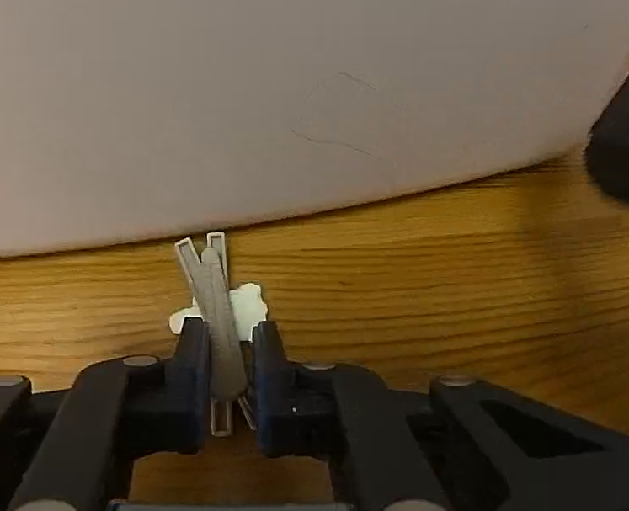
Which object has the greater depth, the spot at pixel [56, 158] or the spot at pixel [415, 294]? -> the spot at pixel [415, 294]
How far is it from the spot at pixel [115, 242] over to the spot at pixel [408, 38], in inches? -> ~4.0 in
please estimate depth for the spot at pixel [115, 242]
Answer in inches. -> ~7.1 in
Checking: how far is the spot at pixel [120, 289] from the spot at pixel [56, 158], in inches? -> ~2.1 in
